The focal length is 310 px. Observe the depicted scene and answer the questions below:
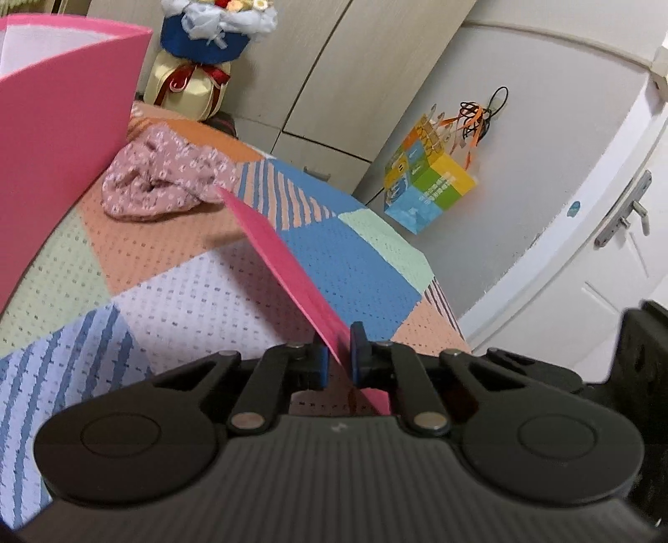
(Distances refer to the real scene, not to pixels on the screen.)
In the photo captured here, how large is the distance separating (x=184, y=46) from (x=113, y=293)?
21.79 inches

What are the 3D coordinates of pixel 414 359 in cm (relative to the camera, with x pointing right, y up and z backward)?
(2.5, -3.2, -9.3)

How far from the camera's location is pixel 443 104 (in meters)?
0.83

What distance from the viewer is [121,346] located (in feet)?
0.40

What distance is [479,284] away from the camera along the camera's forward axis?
1.948ft

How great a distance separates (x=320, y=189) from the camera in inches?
14.96

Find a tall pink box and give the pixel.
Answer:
[62, 125]

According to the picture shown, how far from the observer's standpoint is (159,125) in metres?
0.21

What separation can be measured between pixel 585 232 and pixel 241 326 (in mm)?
667

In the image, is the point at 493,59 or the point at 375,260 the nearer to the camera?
the point at 375,260

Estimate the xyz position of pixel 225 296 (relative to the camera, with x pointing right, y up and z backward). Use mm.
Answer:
(-67, -23, -179)

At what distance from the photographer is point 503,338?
705 mm

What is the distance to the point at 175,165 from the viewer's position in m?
0.18

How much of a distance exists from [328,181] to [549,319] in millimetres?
843

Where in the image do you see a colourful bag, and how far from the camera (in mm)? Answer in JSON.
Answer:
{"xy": [430, 188], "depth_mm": 642}

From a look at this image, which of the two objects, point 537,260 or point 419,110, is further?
point 419,110

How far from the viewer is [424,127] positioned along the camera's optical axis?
0.72 m

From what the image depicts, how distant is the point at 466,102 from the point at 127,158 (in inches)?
27.65

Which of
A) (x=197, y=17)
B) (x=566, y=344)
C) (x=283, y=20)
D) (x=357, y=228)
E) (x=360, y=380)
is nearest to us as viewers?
(x=360, y=380)

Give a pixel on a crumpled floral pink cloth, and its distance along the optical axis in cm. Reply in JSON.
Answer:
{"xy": [166, 183], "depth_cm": 18.6}
